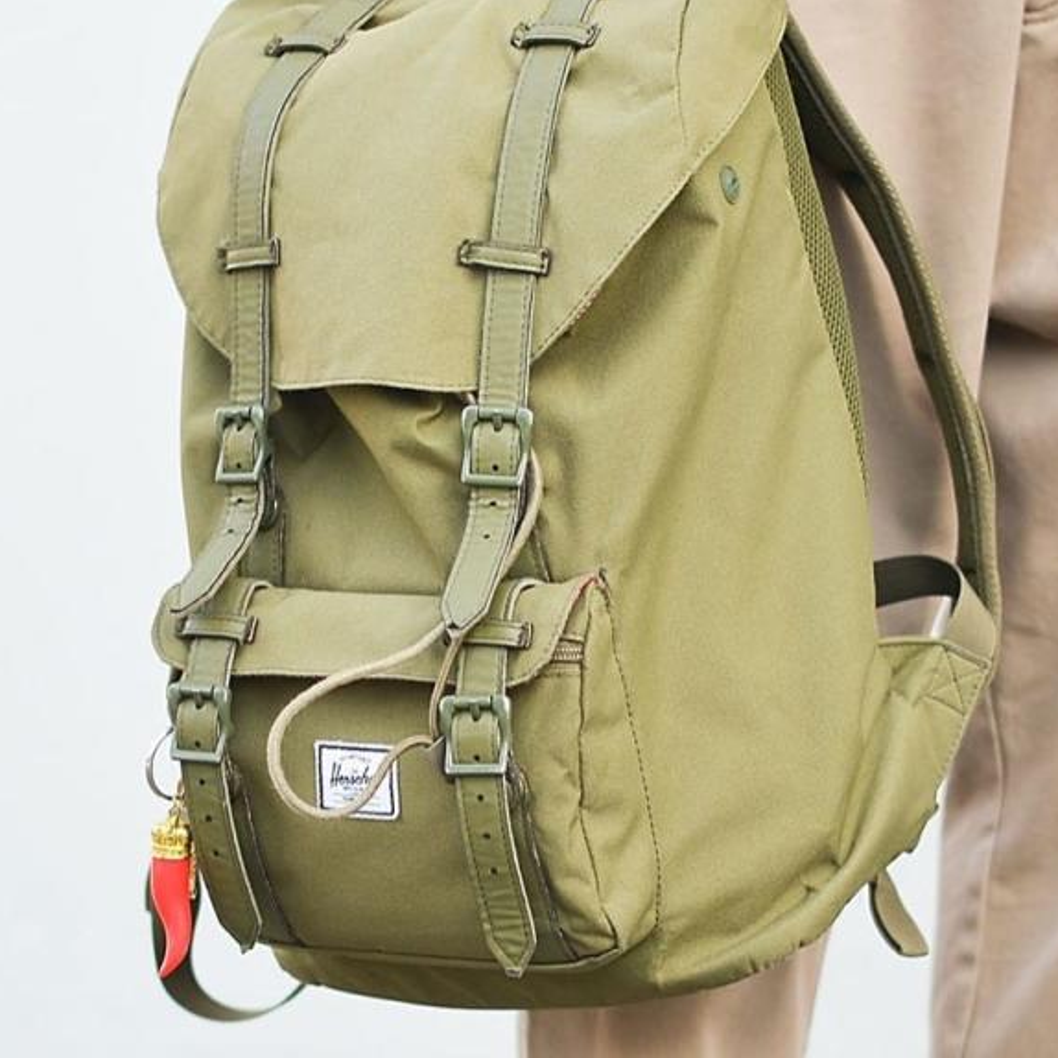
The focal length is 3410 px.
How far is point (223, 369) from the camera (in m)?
1.493
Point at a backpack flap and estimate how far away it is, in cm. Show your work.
Pixel: (445, 146)
Endpoints: (174, 273), (782, 2)
Apparent size = sqrt((782 - 174)^2 + (273 - 2)^2) = 666 px
True size ≈ 28.3 cm
Depth = focal length * true size / apparent size = 3410 * 28.3 / 666 = 144.9 cm
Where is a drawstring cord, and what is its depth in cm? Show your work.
Pixel: (384, 668)
Endpoints: (288, 808), (542, 476)
Apparent size = sqrt((542 - 288)^2 + (808 - 476)^2) = 418 px
True size ≈ 17.1 cm
Depth = focal length * true size / apparent size = 3410 * 17.1 / 418 = 139.5 cm
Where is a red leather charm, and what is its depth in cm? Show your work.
Pixel: (174, 885)
Endpoints: (174, 972), (176, 797)
Apparent size = sqrt((176 - 174)^2 + (972 - 797)^2) = 175 px
True size ≈ 7.5 cm
Depth = focal length * true size / apparent size = 3410 * 7.5 / 175 = 146.1 cm
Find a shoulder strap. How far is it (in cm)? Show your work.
Pixel: (911, 303)
Endpoints: (795, 26), (994, 623)
Apparent size = sqrt((994 - 795)^2 + (623 - 26)^2) = 629 px
True size ≈ 29.0 cm
Depth = focal length * true size / apparent size = 3410 * 29.0 / 629 = 157.2 cm
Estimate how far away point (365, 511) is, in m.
1.458
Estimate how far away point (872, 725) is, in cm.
153.4
